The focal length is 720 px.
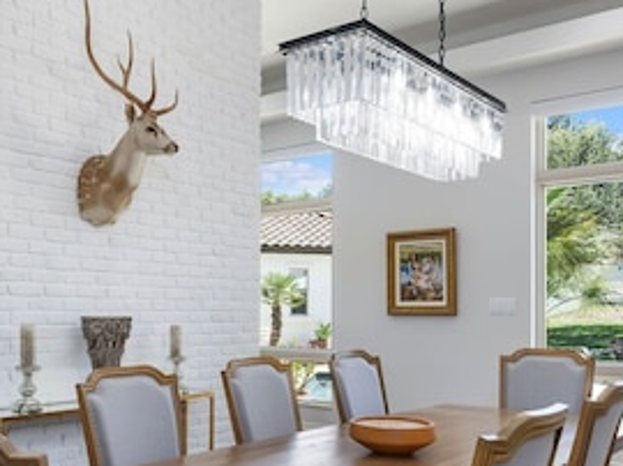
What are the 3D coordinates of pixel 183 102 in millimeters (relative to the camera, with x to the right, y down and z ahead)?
(-790, -777, 4373)

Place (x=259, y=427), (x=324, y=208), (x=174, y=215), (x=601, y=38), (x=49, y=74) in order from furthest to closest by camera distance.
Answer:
(x=324, y=208), (x=601, y=38), (x=174, y=215), (x=49, y=74), (x=259, y=427)

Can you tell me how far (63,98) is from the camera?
366 cm

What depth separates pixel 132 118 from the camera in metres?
3.66

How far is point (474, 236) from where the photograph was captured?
5.63m

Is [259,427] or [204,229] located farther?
[204,229]

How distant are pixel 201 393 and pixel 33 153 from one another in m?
1.69

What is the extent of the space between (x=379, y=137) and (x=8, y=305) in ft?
6.30

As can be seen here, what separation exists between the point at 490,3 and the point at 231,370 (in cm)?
363

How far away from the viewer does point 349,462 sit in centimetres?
235

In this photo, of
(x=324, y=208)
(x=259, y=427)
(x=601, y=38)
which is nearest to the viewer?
(x=259, y=427)

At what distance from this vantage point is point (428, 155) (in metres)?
3.17

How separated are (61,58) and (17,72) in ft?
0.94

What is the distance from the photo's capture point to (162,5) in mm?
4286

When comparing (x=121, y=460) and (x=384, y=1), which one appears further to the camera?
(x=384, y=1)

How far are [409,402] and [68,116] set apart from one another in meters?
3.51

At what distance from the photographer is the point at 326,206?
6.61m

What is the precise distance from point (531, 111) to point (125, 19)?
9.82 feet

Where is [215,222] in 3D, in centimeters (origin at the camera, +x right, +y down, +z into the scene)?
(-62, -6, 453)

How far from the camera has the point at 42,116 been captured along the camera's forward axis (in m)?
3.55

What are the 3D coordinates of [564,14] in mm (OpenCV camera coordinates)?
(1674, -1458, 5364)

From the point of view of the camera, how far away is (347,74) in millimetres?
2617
